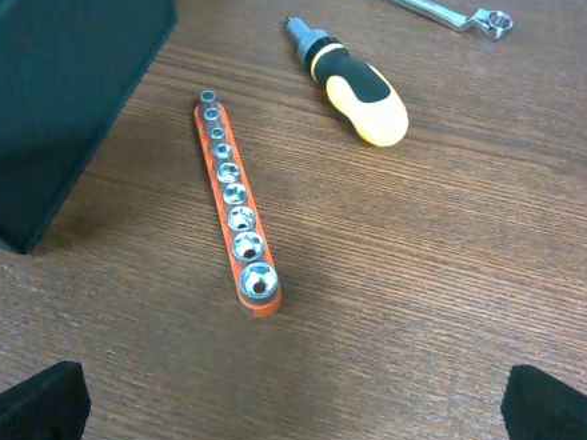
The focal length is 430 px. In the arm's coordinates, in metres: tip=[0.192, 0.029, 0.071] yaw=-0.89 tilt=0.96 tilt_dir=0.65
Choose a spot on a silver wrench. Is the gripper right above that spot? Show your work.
Silver wrench: pixel (490, 20)
Spot straight below the gripper: (285, 426)
Error right in the image ≈ 0.131 m
Error up in the image ≈ 0.249 m
Image right, in the arm's axes = (cos(yaw), sin(yaw)) = (cos(-0.89), sin(-0.89)) = (0.629, -0.777)
Image up, in the arm's axes = (-sin(yaw), cos(yaw)) = (0.777, 0.629)
Move = error right × image right + error up × image up = 0.131 × (0.629, -0.777) + 0.249 × (0.777, 0.629) = (0.276, 0.055) m
Goal = tip + move = (0.192, 0.029) + (0.276, 0.055) = (0.468, 0.084) m
Distance to move = √(0.276² + 0.055²) = 0.281 m
Lined up (within 0.02 m)? 0.281 ≥ 0.02, so no
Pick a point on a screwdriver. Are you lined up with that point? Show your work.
Screwdriver: pixel (362, 95)
Spot straight below the gripper: (285, 426)
Error right in the image ≈ 0.034 m
Error up in the image ≈ 0.150 m
Image right, in the arm's axes = (cos(yaw), sin(yaw)) = (cos(-0.89), sin(-0.89)) = (0.629, -0.777)
Image up, in the arm's axes = (-sin(yaw), cos(yaw)) = (0.777, 0.629)
Move = error right × image right + error up × image up = 0.034 × (0.629, -0.777) + 0.150 × (0.777, 0.629) = (0.138, 0.068) m
Goal = tip + move = (0.192, 0.029) + (0.138, 0.068) = (0.330, 0.097) m
Distance to move = √(0.138² + 0.068²) = 0.154 m
Lined up (within 0.02 m)? 0.154 ≥ 0.02, so no
